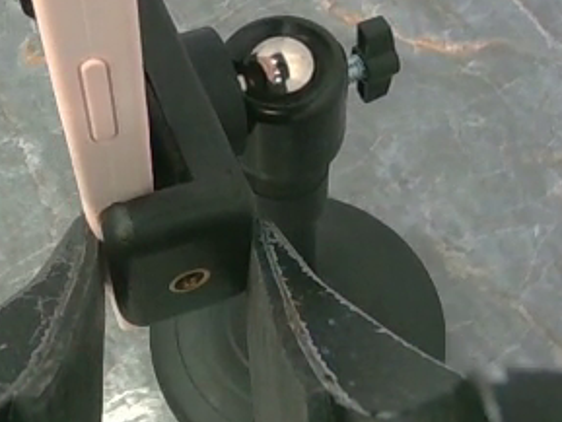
(1) What depth does the camera see the surface at (477, 214) at?
Solution: around 33.1cm
(2) Give the depth of the surface at (8, 185) relative to the camera.
Solution: around 34.1cm
(3) quick q: the surface at (391, 292) under 10cm from the cam?
Solution: no
(4) how much further is the surface at (481, 193) than the surface at (327, 53) from the cam
Solution: around 15.2cm
